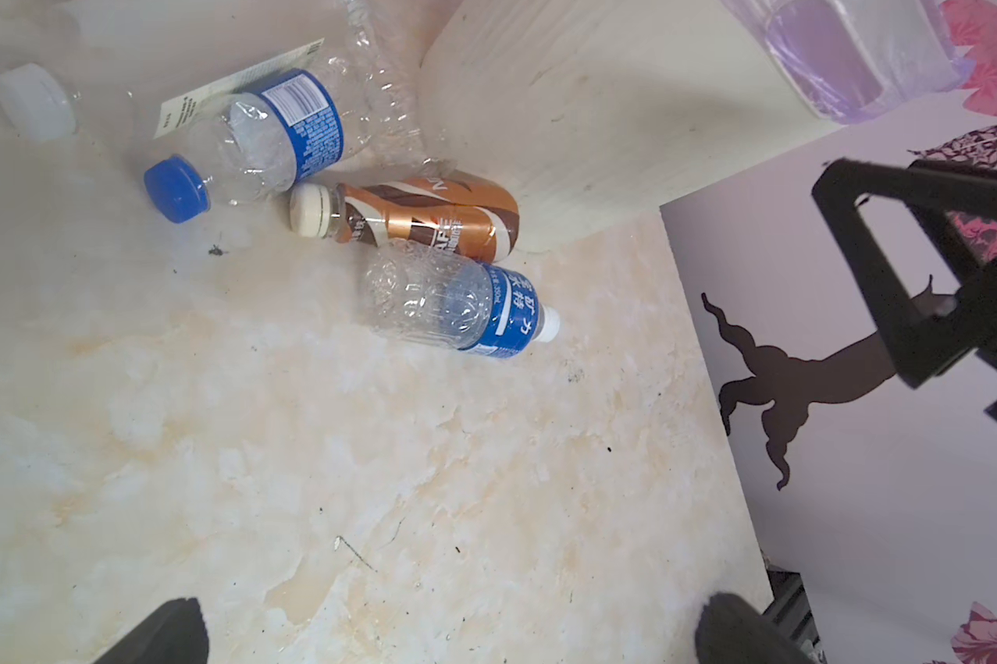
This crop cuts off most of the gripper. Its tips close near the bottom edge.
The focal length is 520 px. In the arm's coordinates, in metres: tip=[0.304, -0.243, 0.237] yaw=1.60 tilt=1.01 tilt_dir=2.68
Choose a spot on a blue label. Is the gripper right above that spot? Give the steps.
Blue label: at (296, 97)
Going straight down, the gripper lands at: (174, 584)
Offset right in the picture ≈ 0.012 m
Offset up in the picture ≈ 0.249 m
Picture right, in the arm's axes = (cos(yaw), sin(yaw)) = (cos(1.60), sin(1.60)) = (-0.029, 1.000)
Picture up, in the arm's axes = (-sin(yaw), cos(yaw)) = (-1.000, -0.029)
Move = offset right × picture right + offset up × picture up = 0.012 × (-0.029, 1.000) + 0.249 × (-1.000, -0.029) = (-0.249, 0.005) m
Goal = tip + move = (0.304, -0.243) + (-0.249, 0.005) = (0.055, -0.238) m
Distance to move = √((-0.249)² + 0.005²) = 0.249 m
Lined up (within 0.02 m)? 0.249 ≥ 0.02, so no
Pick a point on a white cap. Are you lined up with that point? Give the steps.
White cap: at (30, 94)
Going straight down, the gripper lands at: (174, 584)
Offset right in the picture ≈ -0.103 m
Offset up in the picture ≈ 0.196 m
Picture right, in the arm's axes = (cos(yaw), sin(yaw)) = (cos(1.60), sin(1.60)) = (-0.029, 1.000)
Picture up, in the arm's axes = (-sin(yaw), cos(yaw)) = (-1.000, -0.029)
Move = offset right × picture right + offset up × picture up = -0.103 × (-0.029, 1.000) + 0.196 × (-1.000, -0.029) = (-0.193, -0.109) m
Goal = tip + move = (0.304, -0.243) + (-0.193, -0.109) = (0.111, -0.352) m
Distance to move = √((-0.193)² + (-0.109)²) = 0.222 m
Lined up (within 0.02 m)? 0.222 ≥ 0.02, so no
